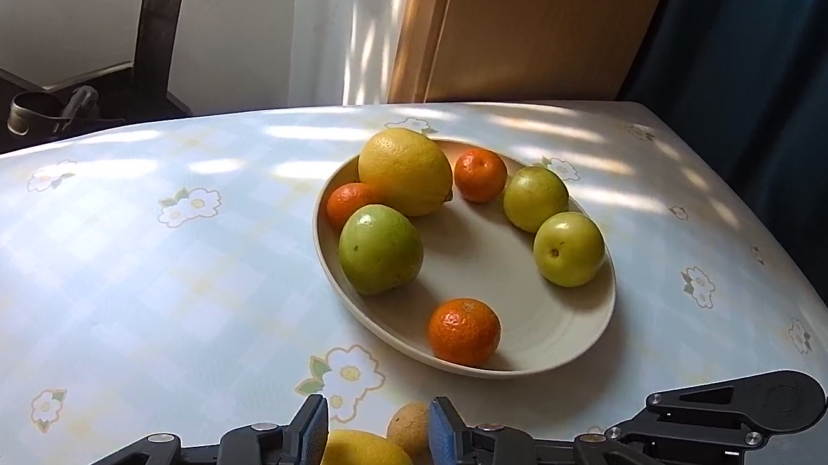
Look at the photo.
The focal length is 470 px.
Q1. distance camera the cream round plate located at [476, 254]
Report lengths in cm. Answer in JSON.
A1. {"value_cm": 30.4}

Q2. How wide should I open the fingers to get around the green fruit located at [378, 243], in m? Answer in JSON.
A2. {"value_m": 0.045}

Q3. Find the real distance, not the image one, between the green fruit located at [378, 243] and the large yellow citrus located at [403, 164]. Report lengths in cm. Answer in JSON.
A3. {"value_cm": 6.4}

